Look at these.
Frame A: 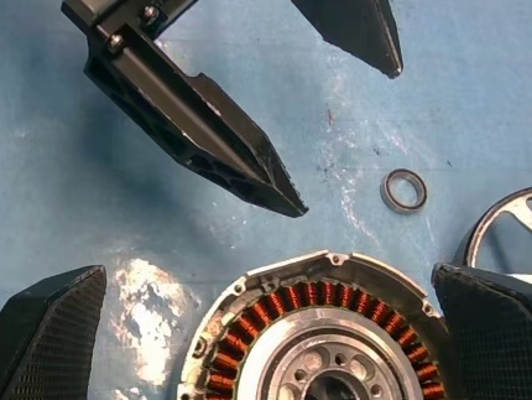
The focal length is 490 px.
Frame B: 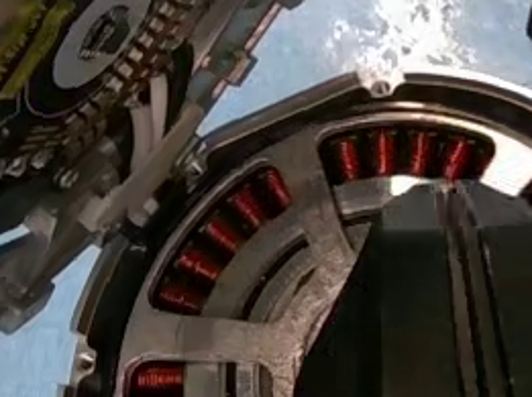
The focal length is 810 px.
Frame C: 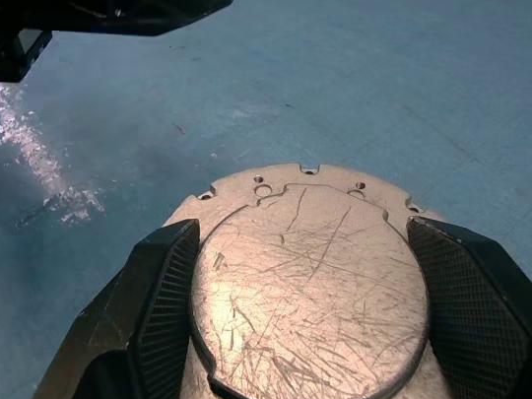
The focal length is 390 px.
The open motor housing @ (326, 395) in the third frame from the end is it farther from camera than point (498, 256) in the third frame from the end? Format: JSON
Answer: {"value": false}
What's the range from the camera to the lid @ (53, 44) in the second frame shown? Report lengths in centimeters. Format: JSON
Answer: {"value_cm": 8.6}
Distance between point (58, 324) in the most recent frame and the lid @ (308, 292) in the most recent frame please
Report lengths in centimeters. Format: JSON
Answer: {"value_cm": 9.4}
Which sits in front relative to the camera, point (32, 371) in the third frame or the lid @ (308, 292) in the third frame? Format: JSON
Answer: {"value": "lid @ (308, 292) in the third frame"}
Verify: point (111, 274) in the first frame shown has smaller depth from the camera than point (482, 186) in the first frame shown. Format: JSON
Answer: {"value": true}
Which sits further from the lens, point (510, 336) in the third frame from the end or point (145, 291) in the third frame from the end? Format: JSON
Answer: {"value": "point (145, 291) in the third frame from the end"}
